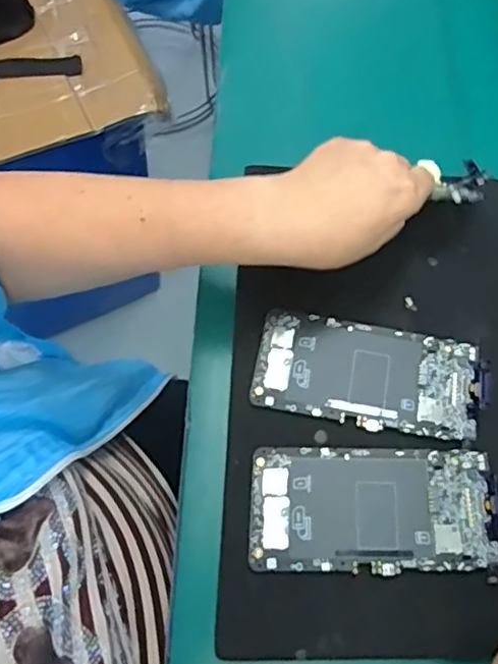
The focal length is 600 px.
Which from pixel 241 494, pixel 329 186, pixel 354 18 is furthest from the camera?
pixel 354 18

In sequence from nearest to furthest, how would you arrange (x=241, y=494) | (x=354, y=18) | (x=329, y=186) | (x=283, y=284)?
1. (x=329, y=186)
2. (x=241, y=494)
3. (x=283, y=284)
4. (x=354, y=18)

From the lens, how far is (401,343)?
433mm

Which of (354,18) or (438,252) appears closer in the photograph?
(438,252)

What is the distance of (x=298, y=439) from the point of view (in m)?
0.414

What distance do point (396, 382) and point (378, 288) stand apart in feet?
0.245

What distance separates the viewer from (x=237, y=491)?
406 millimetres

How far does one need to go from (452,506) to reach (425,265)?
0.180 meters

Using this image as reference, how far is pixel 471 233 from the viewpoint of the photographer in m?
0.460

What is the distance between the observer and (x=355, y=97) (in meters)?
0.761

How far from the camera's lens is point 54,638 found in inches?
11.54

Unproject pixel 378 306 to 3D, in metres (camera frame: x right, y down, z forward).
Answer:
(0.099, -0.020, 0.445)

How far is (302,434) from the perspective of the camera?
0.415m

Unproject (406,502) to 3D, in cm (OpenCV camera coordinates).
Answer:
(10.4, 11.0, 39.5)

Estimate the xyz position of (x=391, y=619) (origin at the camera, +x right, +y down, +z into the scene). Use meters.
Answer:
(0.088, 0.172, 0.376)

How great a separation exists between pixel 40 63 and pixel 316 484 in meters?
0.610

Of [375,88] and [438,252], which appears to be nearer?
[438,252]

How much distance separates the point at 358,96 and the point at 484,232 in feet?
1.266

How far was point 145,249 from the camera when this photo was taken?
0.379m

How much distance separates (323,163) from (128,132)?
0.418 meters

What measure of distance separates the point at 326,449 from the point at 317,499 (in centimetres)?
3.2

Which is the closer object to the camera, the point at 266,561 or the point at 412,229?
the point at 266,561

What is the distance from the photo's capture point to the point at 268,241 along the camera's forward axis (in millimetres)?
362
